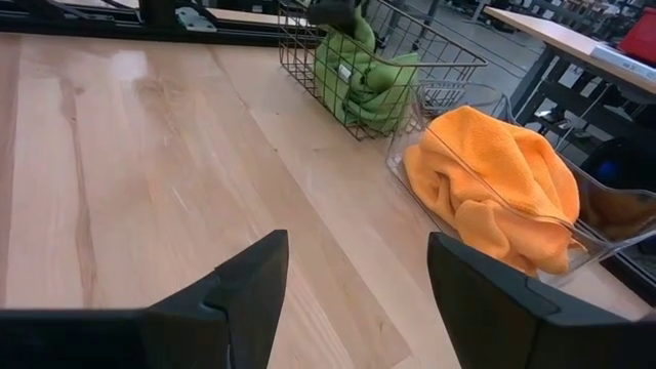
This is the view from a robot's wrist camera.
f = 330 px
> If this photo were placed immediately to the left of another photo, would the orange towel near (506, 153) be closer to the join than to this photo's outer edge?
yes
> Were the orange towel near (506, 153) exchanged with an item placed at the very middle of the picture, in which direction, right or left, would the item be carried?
right
